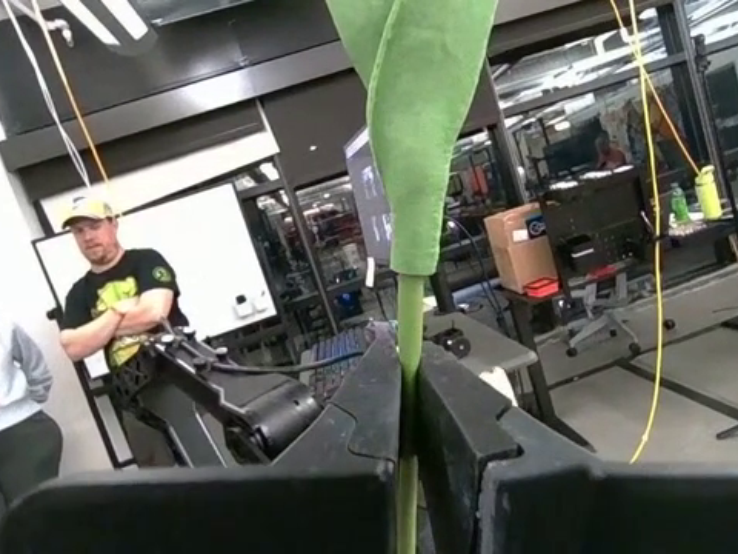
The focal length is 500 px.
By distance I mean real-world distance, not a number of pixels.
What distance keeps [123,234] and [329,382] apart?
2344mm

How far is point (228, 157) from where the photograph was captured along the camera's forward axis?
3299mm

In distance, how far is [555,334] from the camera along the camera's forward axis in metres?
3.610

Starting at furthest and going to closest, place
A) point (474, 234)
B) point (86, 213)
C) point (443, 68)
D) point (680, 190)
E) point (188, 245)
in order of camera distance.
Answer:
point (474, 234) → point (188, 245) → point (680, 190) → point (86, 213) → point (443, 68)

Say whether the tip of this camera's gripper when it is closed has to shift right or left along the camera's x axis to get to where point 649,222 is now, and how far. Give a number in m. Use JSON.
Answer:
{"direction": "right", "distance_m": 1.162}

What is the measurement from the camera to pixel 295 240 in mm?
3441

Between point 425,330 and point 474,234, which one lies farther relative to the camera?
point 474,234

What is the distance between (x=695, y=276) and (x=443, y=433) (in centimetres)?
442.3

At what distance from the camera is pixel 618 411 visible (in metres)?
2.470

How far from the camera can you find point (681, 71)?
3620 mm

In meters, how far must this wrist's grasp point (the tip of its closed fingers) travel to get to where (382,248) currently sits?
1.077

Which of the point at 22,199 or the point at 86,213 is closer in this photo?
the point at 86,213

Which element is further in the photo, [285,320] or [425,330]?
[285,320]

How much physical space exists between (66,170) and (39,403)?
5.919 feet

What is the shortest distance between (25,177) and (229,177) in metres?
1.294

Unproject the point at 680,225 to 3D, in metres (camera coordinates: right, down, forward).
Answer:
(1.475, -0.244, 2.346)

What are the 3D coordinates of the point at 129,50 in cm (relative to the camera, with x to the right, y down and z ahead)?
(-107.6, -101.9, 221.0)

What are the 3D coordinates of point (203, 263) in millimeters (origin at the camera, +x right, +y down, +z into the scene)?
(-979, -77, 2940)

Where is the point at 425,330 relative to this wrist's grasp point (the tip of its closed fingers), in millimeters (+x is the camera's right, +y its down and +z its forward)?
(122, 107, 1068)

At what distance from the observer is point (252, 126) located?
329.7cm

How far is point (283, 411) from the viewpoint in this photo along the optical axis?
1.336 feet

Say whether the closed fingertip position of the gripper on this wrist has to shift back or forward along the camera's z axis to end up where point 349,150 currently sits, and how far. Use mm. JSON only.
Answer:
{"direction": "forward", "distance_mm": 1138}

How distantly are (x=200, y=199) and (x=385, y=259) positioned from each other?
2.070m

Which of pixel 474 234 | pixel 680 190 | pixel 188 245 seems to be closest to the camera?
pixel 680 190

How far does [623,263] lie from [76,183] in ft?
10.614

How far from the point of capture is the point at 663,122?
358.8 centimetres

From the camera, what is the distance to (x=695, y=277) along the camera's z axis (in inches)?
147.37
